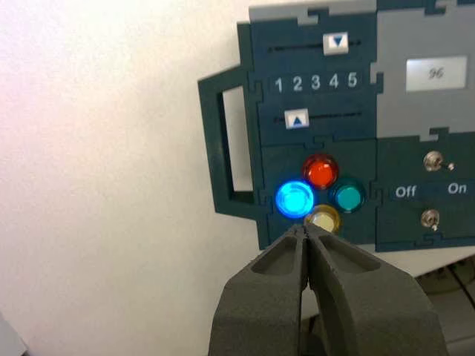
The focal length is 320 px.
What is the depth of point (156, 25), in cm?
33.2
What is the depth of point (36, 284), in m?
0.418
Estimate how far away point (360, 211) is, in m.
0.294
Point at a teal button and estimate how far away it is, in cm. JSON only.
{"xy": [349, 199], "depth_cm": 28.2}
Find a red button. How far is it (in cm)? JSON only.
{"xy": [320, 170], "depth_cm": 27.4}
